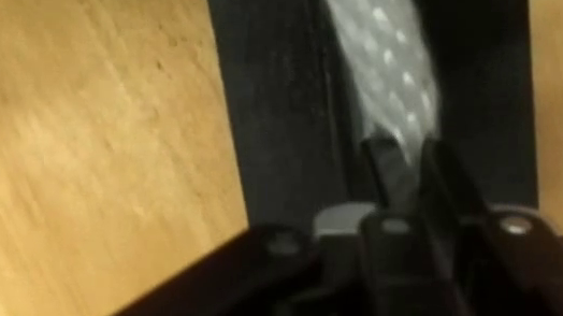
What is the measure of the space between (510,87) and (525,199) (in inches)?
1.05

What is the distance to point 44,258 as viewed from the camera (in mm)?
267

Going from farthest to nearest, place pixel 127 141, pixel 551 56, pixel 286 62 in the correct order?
pixel 127 141 > pixel 551 56 > pixel 286 62

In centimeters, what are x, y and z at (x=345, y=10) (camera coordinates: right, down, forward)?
(1.3, -2.9, 15.4)

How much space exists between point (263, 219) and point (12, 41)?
10.4 cm

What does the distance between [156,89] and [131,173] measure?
0.099ft

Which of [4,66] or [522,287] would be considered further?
[4,66]

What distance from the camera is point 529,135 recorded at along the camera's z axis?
170mm

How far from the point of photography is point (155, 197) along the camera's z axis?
0.831 ft

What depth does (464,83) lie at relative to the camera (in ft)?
0.546

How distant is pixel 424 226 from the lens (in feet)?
0.427

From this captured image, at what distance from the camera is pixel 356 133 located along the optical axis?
0.174 meters

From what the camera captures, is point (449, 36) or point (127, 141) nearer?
point (449, 36)

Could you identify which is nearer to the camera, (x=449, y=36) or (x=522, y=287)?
(x=522, y=287)

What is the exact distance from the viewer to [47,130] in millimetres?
248

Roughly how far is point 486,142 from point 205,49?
0.094 m

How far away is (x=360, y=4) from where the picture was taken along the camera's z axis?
15.2cm

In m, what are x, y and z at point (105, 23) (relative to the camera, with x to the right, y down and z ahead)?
(-0.052, -0.040, 0.231)

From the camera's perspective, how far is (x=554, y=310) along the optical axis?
0.100 m

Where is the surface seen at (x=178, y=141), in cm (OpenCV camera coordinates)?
(-3.2, -0.5, 24.5)

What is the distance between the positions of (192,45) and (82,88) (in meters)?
0.038

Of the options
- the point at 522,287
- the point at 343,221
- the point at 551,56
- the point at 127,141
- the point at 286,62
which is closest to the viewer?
the point at 522,287
